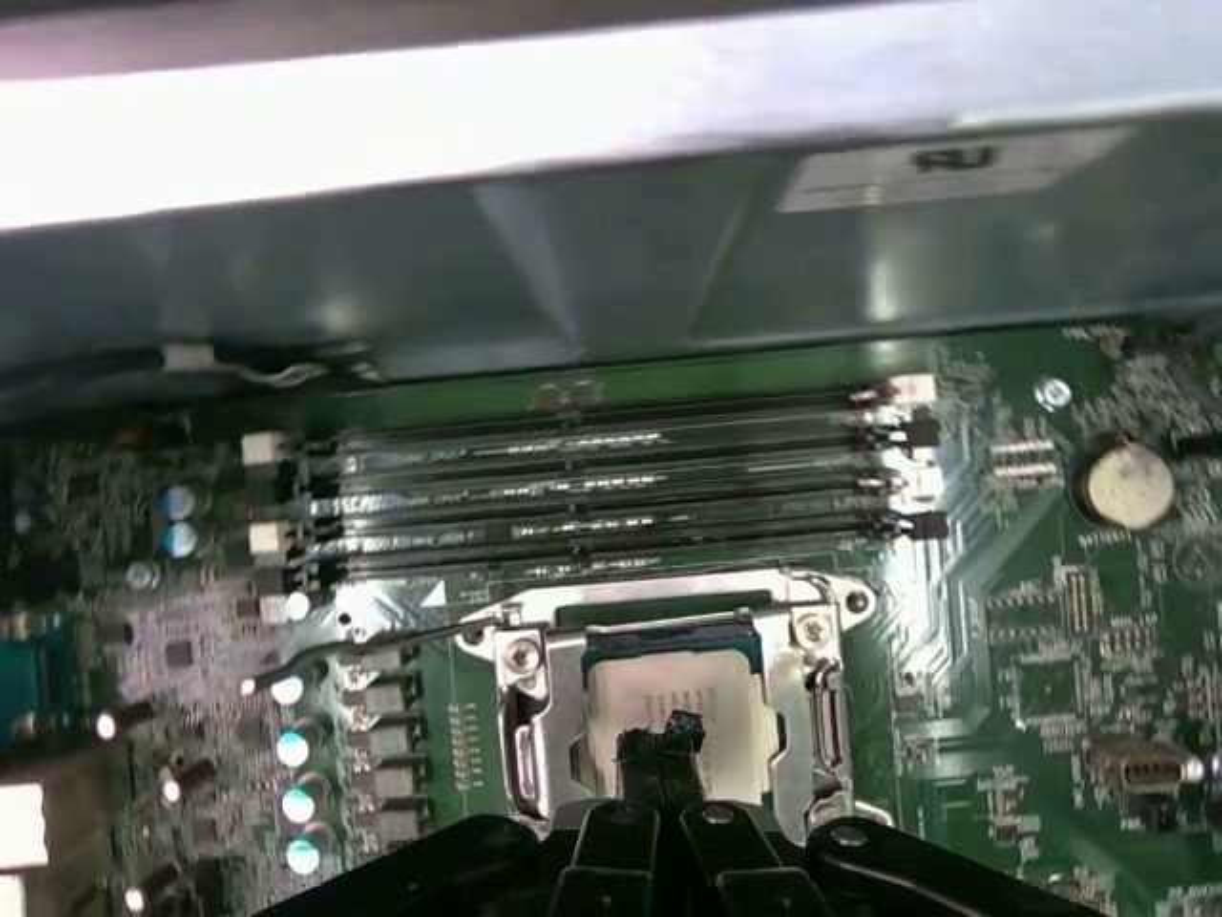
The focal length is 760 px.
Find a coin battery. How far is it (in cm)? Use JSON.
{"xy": [1121, 480], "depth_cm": 17.9}
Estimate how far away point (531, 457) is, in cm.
18.6
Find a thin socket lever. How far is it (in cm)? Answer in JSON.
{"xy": [382, 646], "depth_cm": 18.3}
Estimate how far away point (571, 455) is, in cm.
18.5
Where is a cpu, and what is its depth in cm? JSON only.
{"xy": [716, 692], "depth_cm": 17.9}
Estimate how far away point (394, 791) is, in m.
0.182
